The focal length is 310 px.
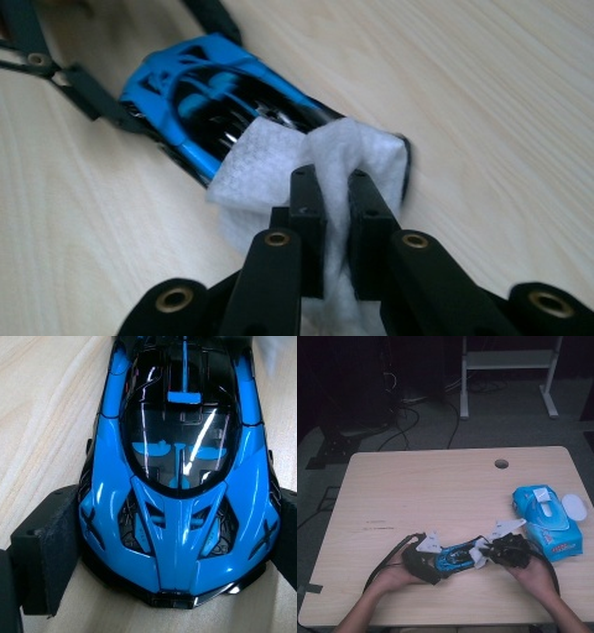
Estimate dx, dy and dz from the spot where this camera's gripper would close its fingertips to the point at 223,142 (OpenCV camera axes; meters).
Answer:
(-0.041, -0.018, 0.024)

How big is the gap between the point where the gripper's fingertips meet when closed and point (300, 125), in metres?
0.034

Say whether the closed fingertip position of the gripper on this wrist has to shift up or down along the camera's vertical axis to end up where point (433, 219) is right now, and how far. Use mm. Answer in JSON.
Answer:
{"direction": "down", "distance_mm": 18}

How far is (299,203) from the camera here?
73 mm

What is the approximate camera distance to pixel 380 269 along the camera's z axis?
7.2cm

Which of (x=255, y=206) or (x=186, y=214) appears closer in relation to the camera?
(x=255, y=206)

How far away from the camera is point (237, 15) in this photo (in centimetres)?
20.5

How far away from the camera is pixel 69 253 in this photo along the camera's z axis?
0.438 ft

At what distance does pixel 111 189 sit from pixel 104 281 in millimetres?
43

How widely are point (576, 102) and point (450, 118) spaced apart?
8.1 centimetres

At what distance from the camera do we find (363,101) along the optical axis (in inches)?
6.93

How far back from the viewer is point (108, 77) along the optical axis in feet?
0.582

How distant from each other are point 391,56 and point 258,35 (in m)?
0.086

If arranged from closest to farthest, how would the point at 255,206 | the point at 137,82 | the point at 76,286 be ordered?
the point at 255,206, the point at 76,286, the point at 137,82

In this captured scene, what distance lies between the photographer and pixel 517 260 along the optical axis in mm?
139

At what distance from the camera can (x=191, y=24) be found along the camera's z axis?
199mm

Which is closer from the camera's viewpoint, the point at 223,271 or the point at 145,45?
the point at 223,271

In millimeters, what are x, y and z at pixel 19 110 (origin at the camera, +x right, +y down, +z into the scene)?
(-152, -32, 165)

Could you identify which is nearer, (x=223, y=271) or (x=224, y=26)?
(x=223, y=271)

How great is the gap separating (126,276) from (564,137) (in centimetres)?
23.6

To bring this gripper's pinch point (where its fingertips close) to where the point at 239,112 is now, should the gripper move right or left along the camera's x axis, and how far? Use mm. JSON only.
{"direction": "left", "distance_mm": 35}

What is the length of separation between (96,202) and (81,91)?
51 mm

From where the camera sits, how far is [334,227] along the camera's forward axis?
79mm

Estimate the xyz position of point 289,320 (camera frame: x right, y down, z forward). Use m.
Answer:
(-0.001, 0.023, 0.046)

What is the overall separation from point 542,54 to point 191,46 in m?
0.220

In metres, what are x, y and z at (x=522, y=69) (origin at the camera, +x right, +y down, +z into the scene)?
(0.143, -0.062, 0.191)

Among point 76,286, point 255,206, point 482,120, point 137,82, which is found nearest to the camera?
point 255,206
